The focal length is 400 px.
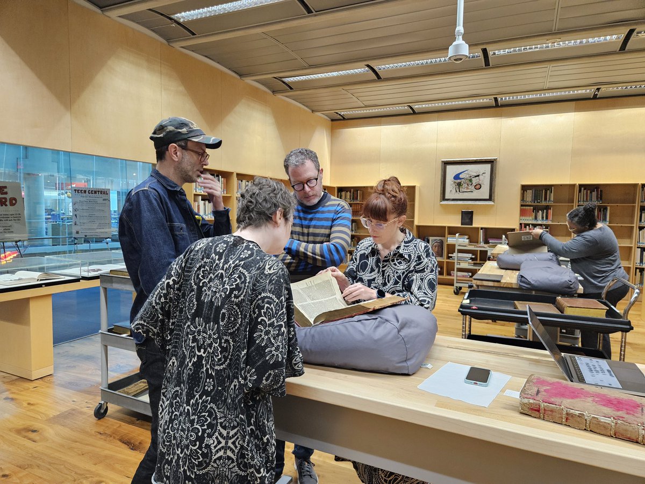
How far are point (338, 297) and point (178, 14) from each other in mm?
4334

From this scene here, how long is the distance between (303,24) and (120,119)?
235cm

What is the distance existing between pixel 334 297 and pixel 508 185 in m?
7.64

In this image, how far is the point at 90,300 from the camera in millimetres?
6352

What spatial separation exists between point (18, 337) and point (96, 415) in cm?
132

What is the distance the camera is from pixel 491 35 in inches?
188

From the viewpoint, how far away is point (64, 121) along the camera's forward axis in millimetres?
4016

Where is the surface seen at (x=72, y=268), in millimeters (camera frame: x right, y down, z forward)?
(-2418, 258, 3881)

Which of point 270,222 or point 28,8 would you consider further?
point 28,8

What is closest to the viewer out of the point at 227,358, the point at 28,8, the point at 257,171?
the point at 227,358

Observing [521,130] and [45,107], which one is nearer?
[45,107]

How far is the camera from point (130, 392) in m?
2.92

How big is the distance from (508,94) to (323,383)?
24.5 feet

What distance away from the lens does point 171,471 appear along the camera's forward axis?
112 cm

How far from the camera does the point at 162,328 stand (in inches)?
47.4

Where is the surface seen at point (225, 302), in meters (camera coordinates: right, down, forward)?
(-0.26, 0.16, 1.08)

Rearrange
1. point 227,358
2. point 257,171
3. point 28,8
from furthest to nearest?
point 257,171, point 28,8, point 227,358

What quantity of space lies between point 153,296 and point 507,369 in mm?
1177

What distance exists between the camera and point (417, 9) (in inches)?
167

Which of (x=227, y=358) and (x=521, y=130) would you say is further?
(x=521, y=130)

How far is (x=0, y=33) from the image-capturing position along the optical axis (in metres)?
3.50

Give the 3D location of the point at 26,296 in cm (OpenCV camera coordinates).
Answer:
(-247, 45, 335)

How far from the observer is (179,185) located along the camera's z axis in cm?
173
